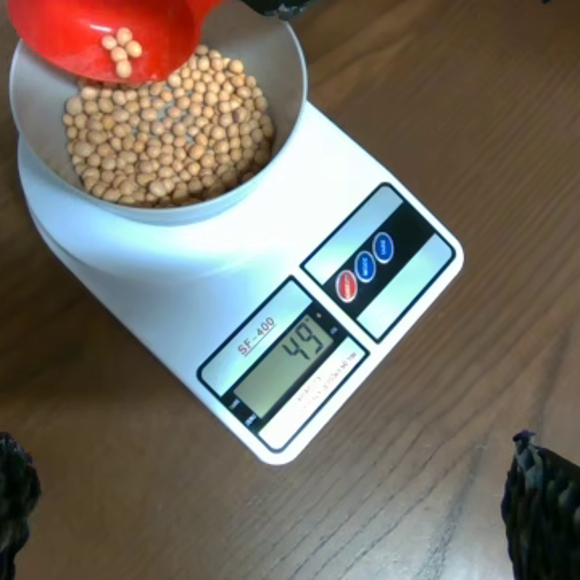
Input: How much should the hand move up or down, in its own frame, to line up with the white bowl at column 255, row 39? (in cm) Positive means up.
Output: 7.0
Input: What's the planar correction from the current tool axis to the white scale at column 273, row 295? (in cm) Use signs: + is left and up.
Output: (0.1, -4.3)
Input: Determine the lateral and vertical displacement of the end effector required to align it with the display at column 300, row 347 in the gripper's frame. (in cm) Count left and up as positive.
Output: (-1.2, -6.5)
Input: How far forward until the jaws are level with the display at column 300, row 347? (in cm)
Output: 14.6
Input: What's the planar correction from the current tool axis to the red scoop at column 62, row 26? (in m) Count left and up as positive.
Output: (0.077, 0.075)
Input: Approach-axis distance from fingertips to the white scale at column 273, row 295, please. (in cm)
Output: 15.9
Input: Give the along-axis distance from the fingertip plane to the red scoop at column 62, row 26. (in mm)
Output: 142
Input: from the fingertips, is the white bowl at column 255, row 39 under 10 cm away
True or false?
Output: False
